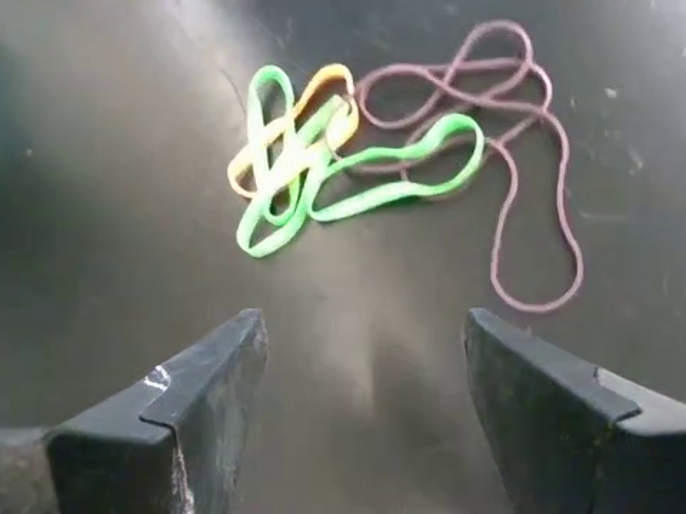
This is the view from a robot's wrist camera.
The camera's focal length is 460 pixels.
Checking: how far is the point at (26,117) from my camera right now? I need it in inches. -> approx. 11.1 in
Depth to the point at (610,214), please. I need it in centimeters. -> approx. 16.6 cm
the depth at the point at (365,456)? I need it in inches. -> approx. 6.5 in
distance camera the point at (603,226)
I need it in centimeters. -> approx. 16.5 cm
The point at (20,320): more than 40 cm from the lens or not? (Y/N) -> N
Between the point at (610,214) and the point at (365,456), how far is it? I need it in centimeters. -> approx. 12.1 cm
